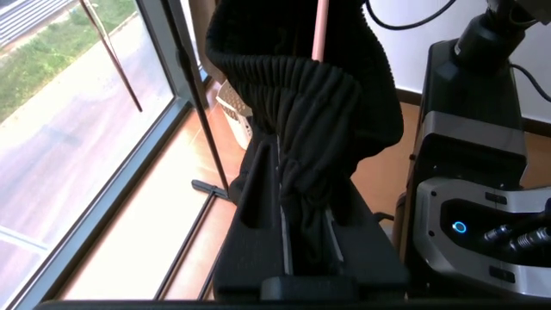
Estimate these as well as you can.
Prompt: Of pixel (x=519, y=257) and pixel (x=140, y=186), which sits deeper in the scene? Format: JSON
Response: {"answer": "pixel (x=140, y=186)"}

Prompt: What's the distance from my viewpoint to pixel (x=170, y=72), in feet? Format: JSON
Response: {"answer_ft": 5.0}

Prompt: Next: depth of pixel (x=52, y=176) minus depth of pixel (x=467, y=151). In feet, please. Format: JSON
Response: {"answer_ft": 2.2}

Prompt: Depth to pixel (x=399, y=166), please. In feet, please. Format: JSON
Response: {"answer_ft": 4.9}

Prompt: Compute the depth of pixel (x=109, y=241) in camera coordinates. In feet, please. Format: JSON
Response: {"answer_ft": 4.1}

Prompt: What is the Euclidean distance between pixel (x=109, y=241) and pixel (x=399, y=166), in feet? Format: JSON
Response: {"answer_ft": 4.8}

